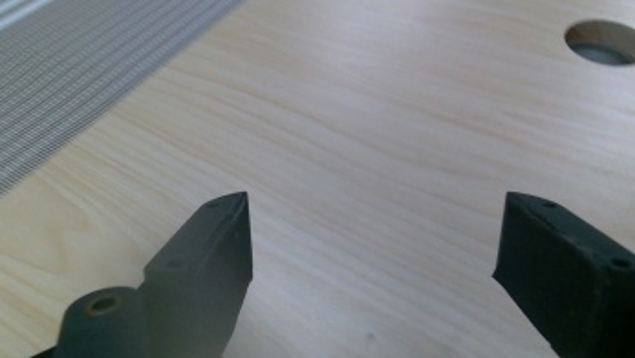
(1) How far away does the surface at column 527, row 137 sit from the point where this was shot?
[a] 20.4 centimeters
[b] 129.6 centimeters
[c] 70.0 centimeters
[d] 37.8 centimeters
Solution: [a]
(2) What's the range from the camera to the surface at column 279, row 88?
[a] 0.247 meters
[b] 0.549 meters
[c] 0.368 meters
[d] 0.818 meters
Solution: [a]
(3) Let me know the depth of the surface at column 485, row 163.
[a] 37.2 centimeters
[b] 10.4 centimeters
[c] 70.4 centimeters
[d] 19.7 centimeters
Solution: [d]
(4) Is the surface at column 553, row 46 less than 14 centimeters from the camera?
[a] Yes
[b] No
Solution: [b]
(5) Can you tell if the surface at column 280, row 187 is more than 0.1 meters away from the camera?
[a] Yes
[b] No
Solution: [a]
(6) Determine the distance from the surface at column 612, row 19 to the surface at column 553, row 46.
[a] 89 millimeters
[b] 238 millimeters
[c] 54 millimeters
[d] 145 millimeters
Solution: [c]
